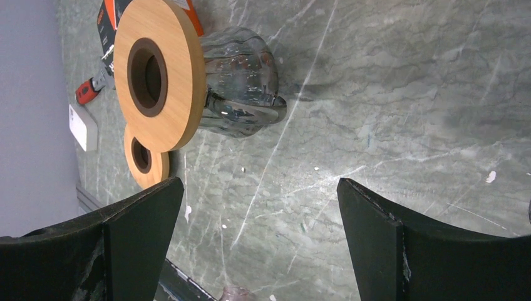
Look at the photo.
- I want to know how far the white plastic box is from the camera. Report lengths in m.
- about 0.589 meters
